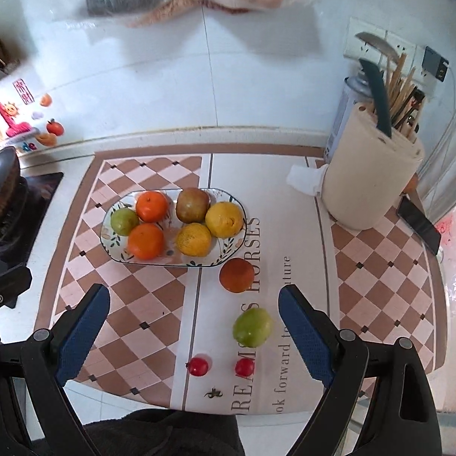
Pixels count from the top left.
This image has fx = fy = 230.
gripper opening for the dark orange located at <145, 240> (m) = 0.063
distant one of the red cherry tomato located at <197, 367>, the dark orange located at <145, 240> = dark orange
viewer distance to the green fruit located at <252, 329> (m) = 0.292
